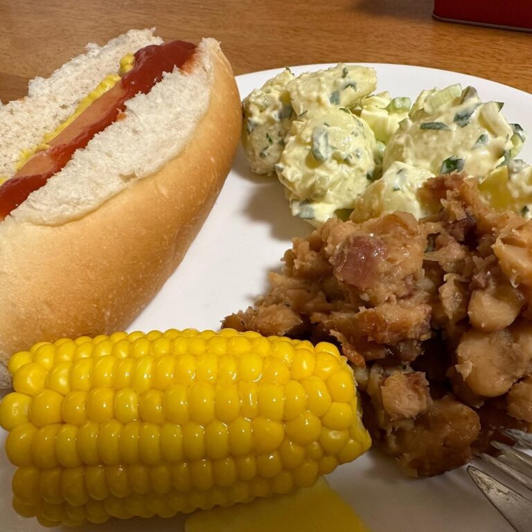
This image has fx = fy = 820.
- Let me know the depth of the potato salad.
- 25.9 centimeters
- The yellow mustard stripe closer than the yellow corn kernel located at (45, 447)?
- no
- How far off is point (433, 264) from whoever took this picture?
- 20.5 centimeters
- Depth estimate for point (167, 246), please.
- 23.4 centimeters
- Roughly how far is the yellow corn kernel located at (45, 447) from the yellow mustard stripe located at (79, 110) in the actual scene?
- 11.3 centimeters
